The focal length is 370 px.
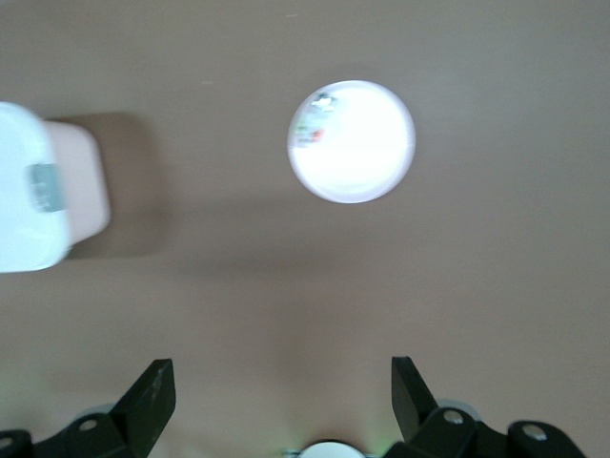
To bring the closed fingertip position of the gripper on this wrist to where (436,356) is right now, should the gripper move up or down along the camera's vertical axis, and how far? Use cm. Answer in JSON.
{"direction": "down", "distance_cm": 16.0}

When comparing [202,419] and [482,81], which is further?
[202,419]

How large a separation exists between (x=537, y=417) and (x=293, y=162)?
2.007 ft

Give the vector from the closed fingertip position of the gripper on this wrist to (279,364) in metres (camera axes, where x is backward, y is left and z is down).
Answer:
(-0.528, 0.041, 0.193)

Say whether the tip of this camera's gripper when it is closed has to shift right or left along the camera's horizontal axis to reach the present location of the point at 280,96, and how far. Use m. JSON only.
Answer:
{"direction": "left", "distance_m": 0.031}

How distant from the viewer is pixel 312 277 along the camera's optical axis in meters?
0.643

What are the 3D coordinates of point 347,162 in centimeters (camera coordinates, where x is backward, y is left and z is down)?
(-58.6, -6.4, -10.8)

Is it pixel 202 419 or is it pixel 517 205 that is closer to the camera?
pixel 517 205

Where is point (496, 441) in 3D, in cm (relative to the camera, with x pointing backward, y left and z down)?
(-10.0, -5.2, 5.8)

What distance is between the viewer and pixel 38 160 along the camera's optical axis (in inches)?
19.66

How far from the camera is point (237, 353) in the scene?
0.699 m

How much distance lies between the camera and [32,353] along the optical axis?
2.543 ft

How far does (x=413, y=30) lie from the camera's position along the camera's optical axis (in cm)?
53.4

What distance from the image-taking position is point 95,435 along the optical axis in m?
0.098

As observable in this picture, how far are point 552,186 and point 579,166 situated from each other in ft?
0.149

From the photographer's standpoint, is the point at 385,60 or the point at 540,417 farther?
the point at 540,417

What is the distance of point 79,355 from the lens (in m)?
0.757

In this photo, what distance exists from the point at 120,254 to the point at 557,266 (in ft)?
2.473

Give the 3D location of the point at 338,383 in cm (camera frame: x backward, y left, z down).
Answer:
(-68.2, -5.9, 28.3)

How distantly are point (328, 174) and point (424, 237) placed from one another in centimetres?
18.6

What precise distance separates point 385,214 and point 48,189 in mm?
494

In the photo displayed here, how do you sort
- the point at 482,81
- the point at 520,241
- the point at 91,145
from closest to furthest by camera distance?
the point at 482,81 → the point at 520,241 → the point at 91,145

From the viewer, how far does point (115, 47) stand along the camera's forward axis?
23.72 inches

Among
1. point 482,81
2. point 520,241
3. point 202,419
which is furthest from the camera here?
point 202,419

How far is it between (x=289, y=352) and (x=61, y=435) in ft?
1.988

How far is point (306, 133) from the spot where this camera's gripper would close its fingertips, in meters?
0.443

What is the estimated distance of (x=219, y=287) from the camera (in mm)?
674
